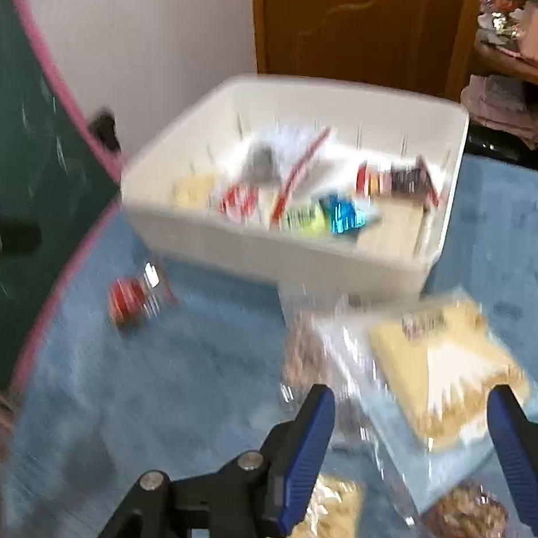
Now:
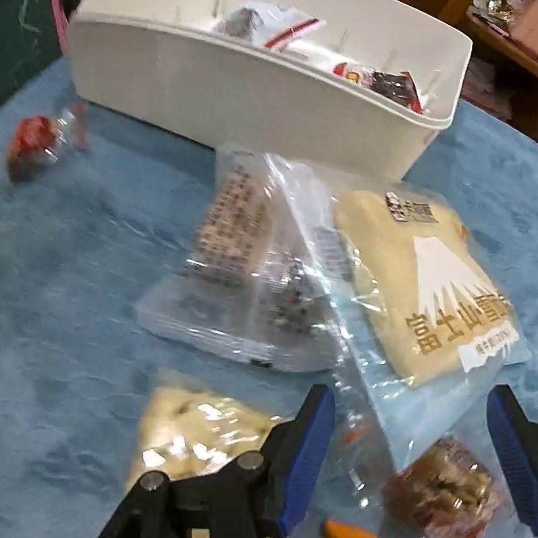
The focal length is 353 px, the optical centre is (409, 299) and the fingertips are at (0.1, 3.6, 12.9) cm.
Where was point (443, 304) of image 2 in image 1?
[450, 397]
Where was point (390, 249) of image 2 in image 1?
[406, 368]
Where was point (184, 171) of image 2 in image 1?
[258, 310]
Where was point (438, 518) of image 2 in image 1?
[461, 537]
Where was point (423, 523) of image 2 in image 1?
out of view
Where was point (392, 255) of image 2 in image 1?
[408, 372]
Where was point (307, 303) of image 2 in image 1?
[356, 414]
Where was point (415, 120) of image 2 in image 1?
[409, 266]
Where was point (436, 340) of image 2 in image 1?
[442, 427]
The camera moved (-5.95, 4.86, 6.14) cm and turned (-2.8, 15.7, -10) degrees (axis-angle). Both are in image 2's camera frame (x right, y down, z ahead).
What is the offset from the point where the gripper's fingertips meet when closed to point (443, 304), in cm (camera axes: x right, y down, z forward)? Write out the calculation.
Match in image 1: (450, 397)
Lens distortion: small
Corrected for the turn = (450, 397) rotated by (2.8, -15.7, 10) degrees = (337, 377)
Disparity in x = 337 - 443 = -106 px
Pixels from centre = 337 - 409 = -72 px
Depth = (focal length · move right - pixels from centre · move ahead) / disparity = (353 · (-5.95) - (-72) · 6.14) / (-106) = (-2100.35 - (-442.08)) / (-106) = -1658.27 / (-106) = 15.6 cm
Right of the camera = (x - centre x) · depth / focal length = (443 - 409) · 15.6 / 353 = 1.5 cm
Down from the camera = (y - centre y) · depth / focal length = (304 - 299) · 15.6 / 353 = 0.2 cm
Offset = (right, down, depth) - fingertips = (1.5, 0.2, 15.6) - (0.1, 3.6, 12.9) = (1.4, -3.4, 2.7) cm
Between the fingers? no
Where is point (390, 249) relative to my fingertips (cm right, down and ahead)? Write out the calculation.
Match in image 1: (406, 368)
Lens distortion: small
Corrected for the turn = (406, 368) rotated by (2.8, -15.7, 10) degrees = (296, 343)
Disparity in x = 296 - 390 = -94 px
Pixels from centre = 296 - 409 = -113 px
Depth = (focal length · move right - pixels from centre · move ahead) / disparity = (353 · (-5.95) - (-113) · 6.14) / (-94) = (-2100.35 - (-693.82)) / (-94) = -1406.53 / (-94) = 15.0 cm
Right of the camera = (x - centre x) · depth / focal length = (390 - 409) · 15.0 / 353 = -0.8 cm
Down from the camera = (y - centre y) · depth / focal length = (249 - 299) · 15.0 / 353 = -2.1 cm
Offset = (right, down, depth) - fingertips = (-0.8, -2.1, 15.0) - (0.1, 3.6, 12.9) = (-0.9, -5.7, 2.1) cm
Between the fingers? no
